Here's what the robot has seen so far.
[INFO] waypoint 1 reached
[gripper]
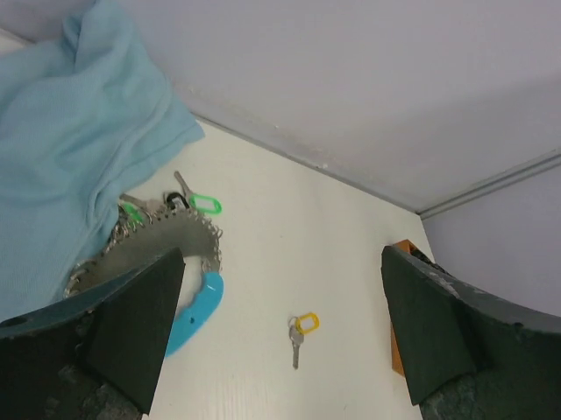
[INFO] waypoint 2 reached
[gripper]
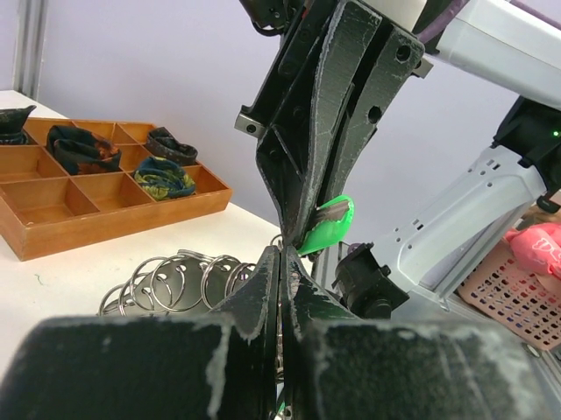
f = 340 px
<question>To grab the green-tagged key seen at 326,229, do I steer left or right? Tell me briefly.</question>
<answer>Right!</answer>
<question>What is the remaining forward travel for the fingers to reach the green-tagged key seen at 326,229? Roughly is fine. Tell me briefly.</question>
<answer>Roughly 5 mm.</answer>
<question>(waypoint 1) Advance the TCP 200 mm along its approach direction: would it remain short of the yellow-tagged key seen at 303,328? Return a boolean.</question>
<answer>False</answer>
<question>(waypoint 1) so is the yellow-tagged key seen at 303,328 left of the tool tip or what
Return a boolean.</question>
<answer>False</answer>
